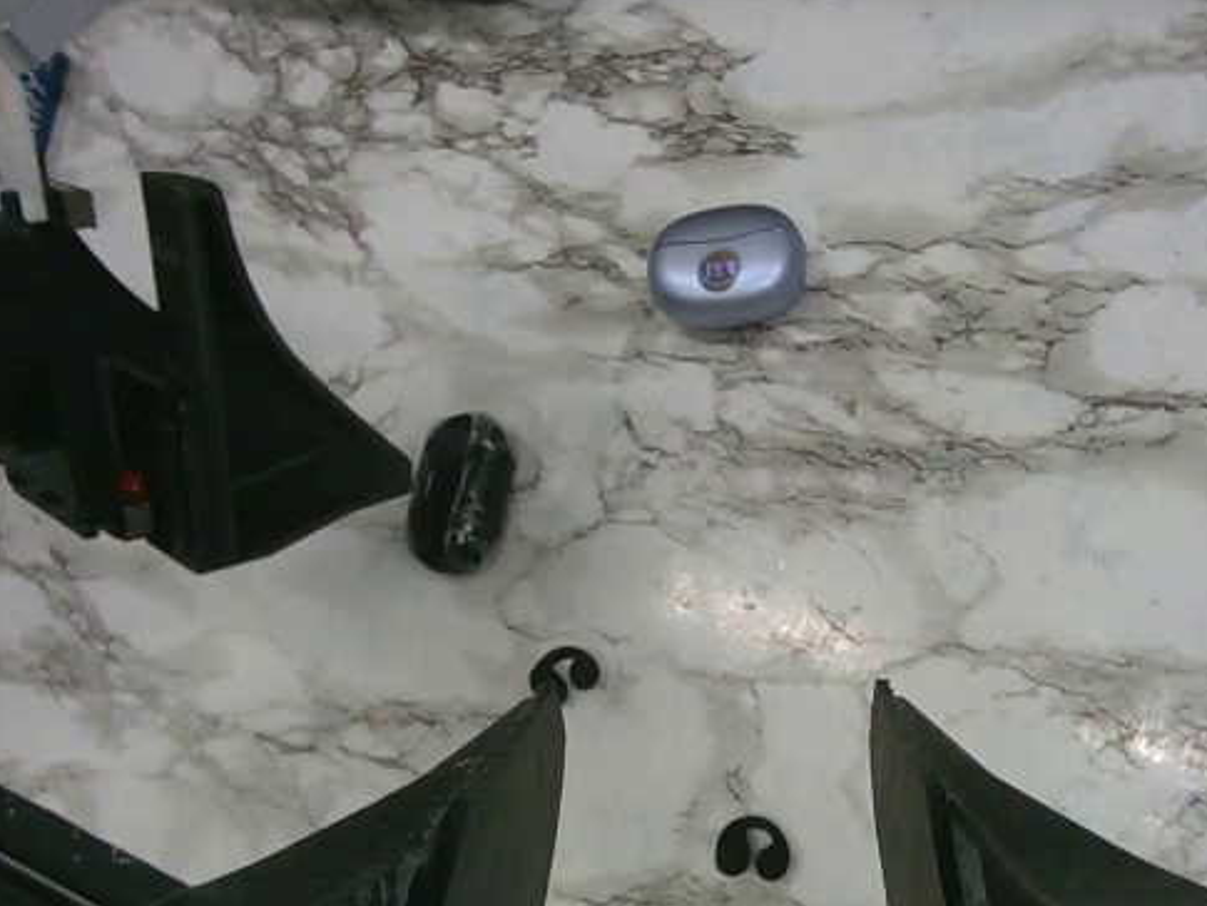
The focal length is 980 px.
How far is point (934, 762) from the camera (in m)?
0.12
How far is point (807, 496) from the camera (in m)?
0.38
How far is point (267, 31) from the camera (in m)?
0.49
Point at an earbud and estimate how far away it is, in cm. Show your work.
Location: (732, 852)
Edges: (718, 843), (790, 852)
Size in the image = √((790 - 718)² + (852 - 843)²) = 73 px
True size ≈ 2.6 cm
Distance = focal length × true size / size in the image = 980 × 2.6 / 73 = 34.9 cm
